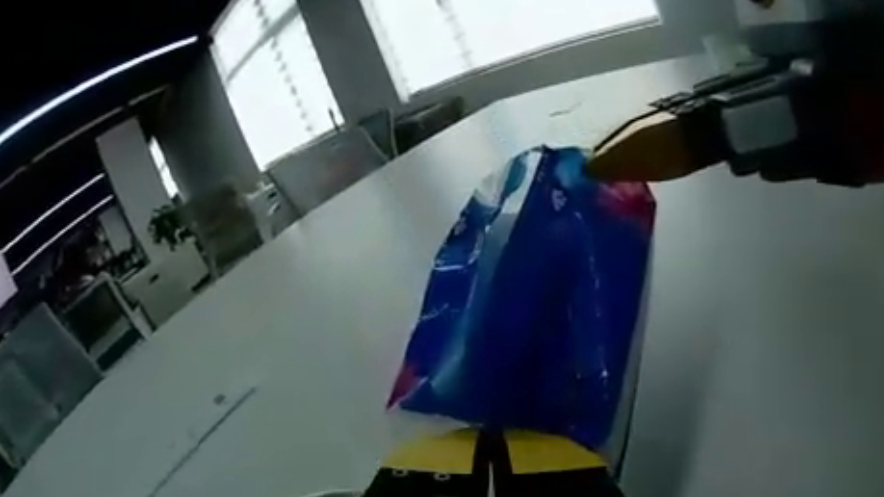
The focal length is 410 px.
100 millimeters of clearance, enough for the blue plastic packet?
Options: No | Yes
Yes
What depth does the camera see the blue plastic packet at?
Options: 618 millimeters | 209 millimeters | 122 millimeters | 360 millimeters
122 millimeters
